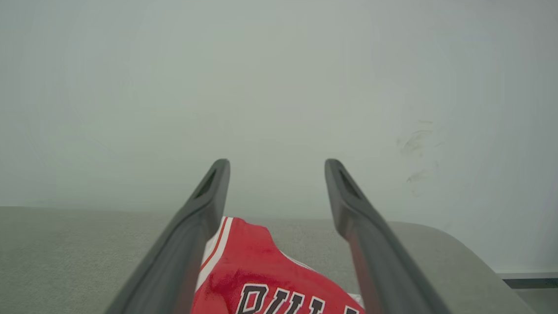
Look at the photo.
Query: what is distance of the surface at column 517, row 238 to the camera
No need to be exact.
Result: It's 67 cm away.
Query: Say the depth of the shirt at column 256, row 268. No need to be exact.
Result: 26 cm from the camera.
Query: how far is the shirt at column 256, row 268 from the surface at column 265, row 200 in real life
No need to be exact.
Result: Around 40 cm, point to point.
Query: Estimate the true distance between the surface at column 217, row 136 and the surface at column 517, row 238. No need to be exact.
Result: Estimated: 89 cm.
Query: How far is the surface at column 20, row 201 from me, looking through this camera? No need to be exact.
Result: Roughly 71 cm.
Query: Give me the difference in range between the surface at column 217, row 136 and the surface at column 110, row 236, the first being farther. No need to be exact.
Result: Estimated 22 cm.
